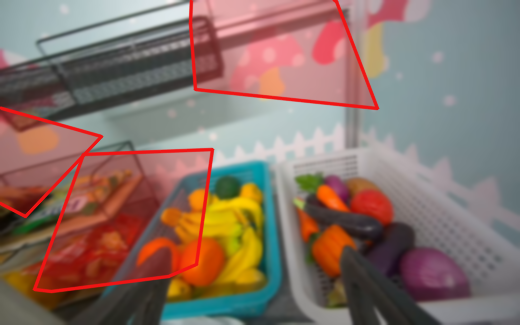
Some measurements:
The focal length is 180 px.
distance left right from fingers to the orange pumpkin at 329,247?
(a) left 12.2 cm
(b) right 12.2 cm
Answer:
(b)
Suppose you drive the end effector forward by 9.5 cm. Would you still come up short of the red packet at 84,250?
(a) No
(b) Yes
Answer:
(b)
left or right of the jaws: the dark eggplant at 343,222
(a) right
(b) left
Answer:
(a)
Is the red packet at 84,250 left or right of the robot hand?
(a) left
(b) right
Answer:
(a)
